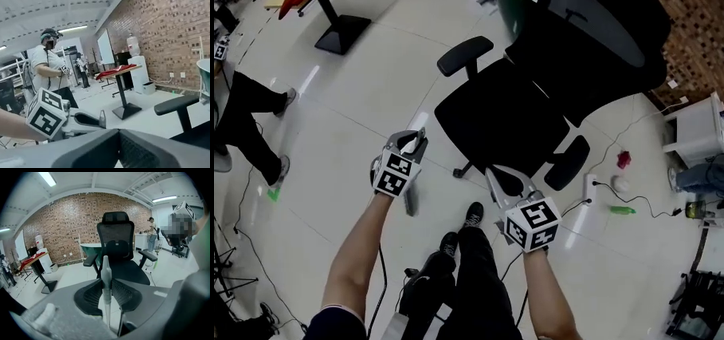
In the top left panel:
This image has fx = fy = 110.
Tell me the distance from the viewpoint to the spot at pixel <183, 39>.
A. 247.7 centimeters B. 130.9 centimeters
B
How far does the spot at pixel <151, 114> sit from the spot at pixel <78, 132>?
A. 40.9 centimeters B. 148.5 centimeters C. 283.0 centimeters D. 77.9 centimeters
B
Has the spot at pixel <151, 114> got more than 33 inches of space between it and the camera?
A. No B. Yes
B
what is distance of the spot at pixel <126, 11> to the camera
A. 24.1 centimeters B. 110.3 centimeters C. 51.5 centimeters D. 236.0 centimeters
D
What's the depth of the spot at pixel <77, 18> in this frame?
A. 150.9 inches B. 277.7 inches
A
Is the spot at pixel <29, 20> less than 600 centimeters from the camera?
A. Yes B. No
A
